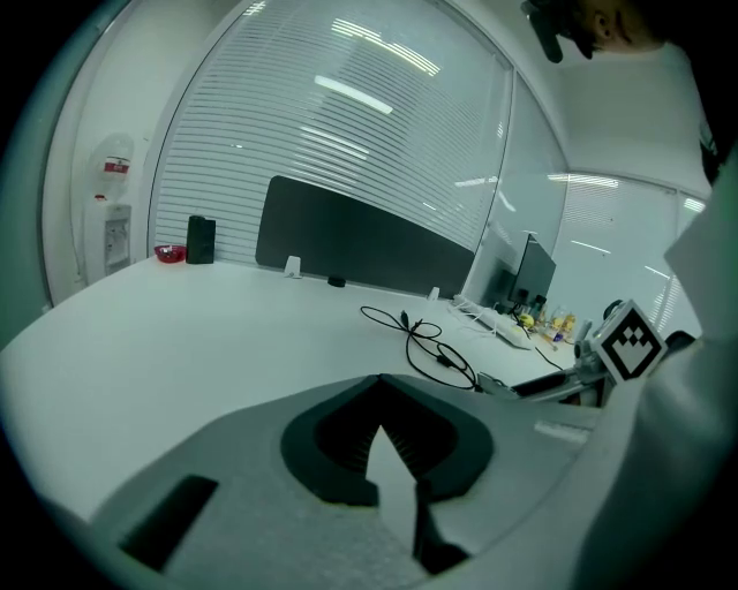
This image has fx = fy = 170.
measured depth of the surface at 429,372 - 24.7 cm.
depth reading for the surface at 453,279 - 69.8 cm.
larger camera distance the surface at 283,370 or the surface at 318,195 - The surface at 318,195.
the surface at 441,226 camera depth - 61.5 cm.
the surface at 399,369 range from camera - 23.7 cm.
